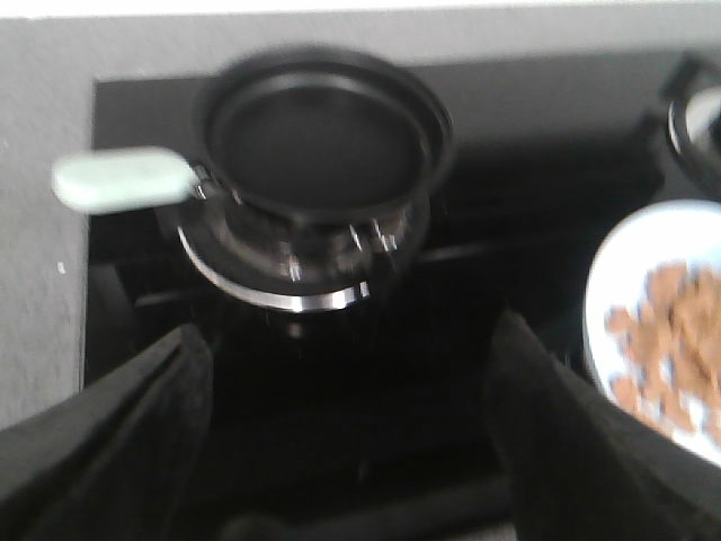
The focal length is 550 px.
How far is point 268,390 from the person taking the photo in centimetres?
32.7

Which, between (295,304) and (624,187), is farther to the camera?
(624,187)

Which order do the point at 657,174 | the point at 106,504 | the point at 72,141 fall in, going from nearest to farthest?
1. the point at 106,504
2. the point at 72,141
3. the point at 657,174

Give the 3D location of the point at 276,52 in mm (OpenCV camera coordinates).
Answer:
(-59, -134, 386)

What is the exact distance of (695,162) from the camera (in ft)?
1.559

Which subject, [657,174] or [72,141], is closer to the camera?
[72,141]

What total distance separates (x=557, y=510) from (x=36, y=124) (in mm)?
477

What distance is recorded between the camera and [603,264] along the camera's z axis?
13.09 inches

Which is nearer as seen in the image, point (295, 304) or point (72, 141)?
point (295, 304)

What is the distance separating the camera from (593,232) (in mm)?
423

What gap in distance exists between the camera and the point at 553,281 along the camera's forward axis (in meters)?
0.394

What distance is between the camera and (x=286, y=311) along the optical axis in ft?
1.172

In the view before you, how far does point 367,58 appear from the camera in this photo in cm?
39.2

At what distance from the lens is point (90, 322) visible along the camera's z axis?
1.127ft

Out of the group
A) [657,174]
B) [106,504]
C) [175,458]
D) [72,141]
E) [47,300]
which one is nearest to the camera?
[106,504]

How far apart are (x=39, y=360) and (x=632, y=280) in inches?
14.24

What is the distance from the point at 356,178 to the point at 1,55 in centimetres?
36.3

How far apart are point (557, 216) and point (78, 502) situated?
1.341 ft

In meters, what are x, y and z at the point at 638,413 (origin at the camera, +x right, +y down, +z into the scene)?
(0.155, 0.094, 0.312)

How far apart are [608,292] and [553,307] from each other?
5.2 centimetres

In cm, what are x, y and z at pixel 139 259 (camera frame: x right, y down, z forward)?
(-14.9, 1.0, 37.2)

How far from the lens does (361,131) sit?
373mm

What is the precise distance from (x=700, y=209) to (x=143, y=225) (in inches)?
14.34
